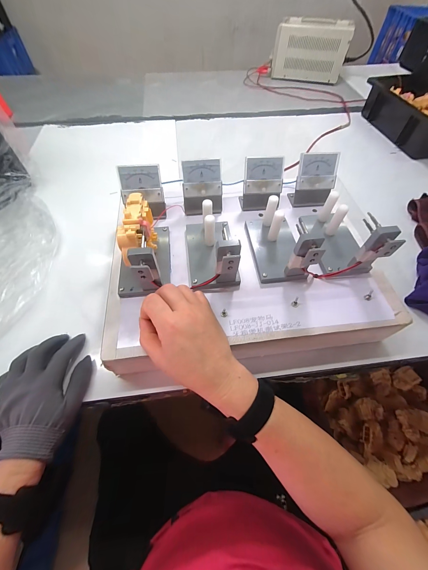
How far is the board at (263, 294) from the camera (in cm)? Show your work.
Opposite edges: (109, 279), (404, 240)
Real size ≈ 44.5 cm
Size in the image = sqrt((404 - 109)^2 + (279 - 240)^2) = 298 px
Focal length ≈ 230 px
Depth = focal length * real size / size in the image = 230 * 44.5 / 298 = 34.3 cm
